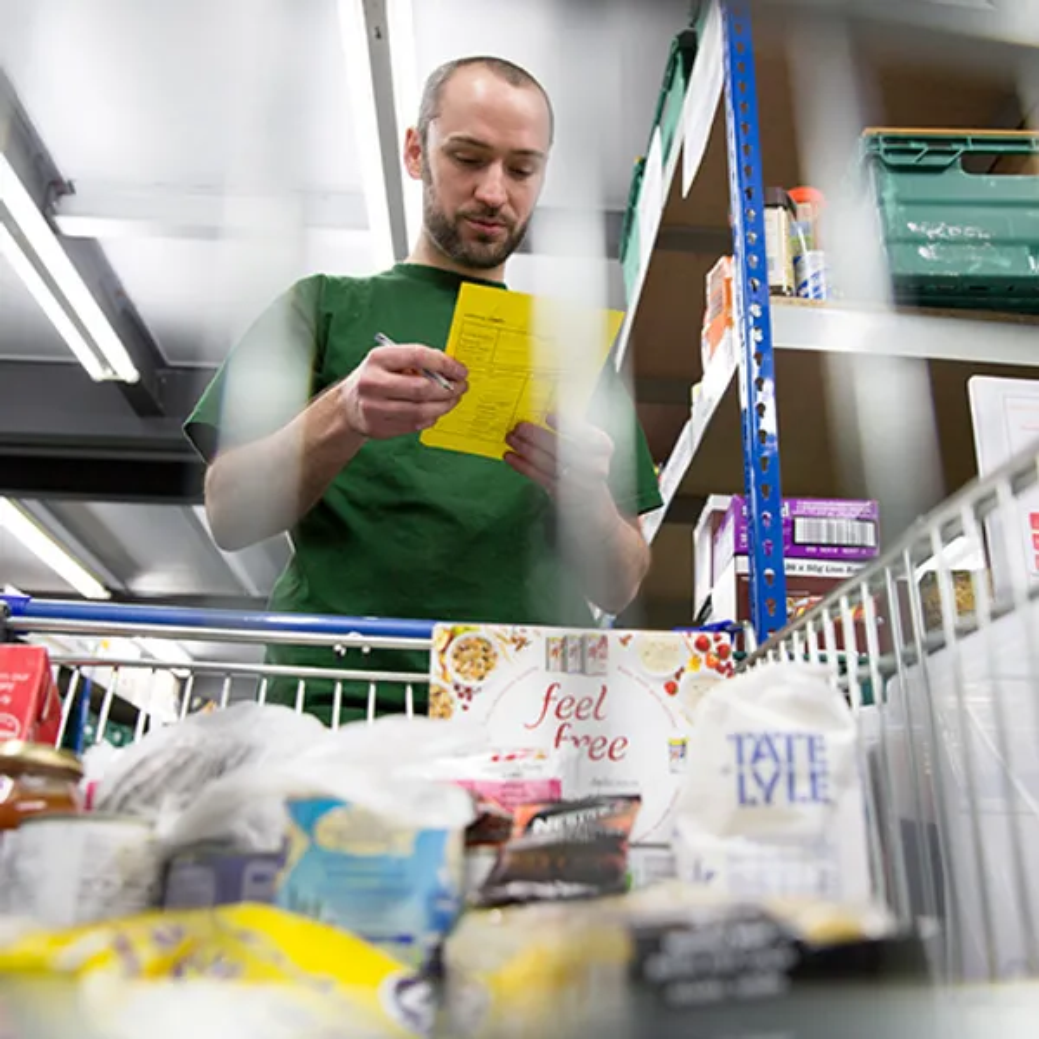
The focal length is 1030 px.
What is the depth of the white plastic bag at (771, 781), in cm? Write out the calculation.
Endpoints: (772, 661), (771, 896)
True span: about 12.2 cm
Apparent span = sqrt((772 - 771)^2 + (896 - 661)^2) = 235 px
Depth = focal length * true span / apparent span = 1030 * 12.2 / 235 = 53.5 cm
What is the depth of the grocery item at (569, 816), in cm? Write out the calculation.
Endpoints: (514, 815), (637, 815)
True span: about 7.0 cm
Apparent span = 637 - 514 = 123 px
Depth = focal length * true span / apparent span = 1030 * 7.0 / 123 = 58.6 cm
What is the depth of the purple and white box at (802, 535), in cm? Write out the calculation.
Endpoints: (715, 535), (878, 535)
True span: about 26.6 cm
Apparent span = 878 - 715 = 163 px
Depth = focal length * true span / apparent span = 1030 * 26.6 / 163 = 168.1 cm
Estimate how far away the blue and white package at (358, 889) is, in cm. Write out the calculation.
Endpoints: (284, 860), (462, 904)
True span: about 8.8 cm
Apparent span = sqrt((462 - 284)^2 + (904 - 860)^2) = 183 px
Depth = focal length * true span / apparent span = 1030 * 8.8 / 183 = 49.5 cm
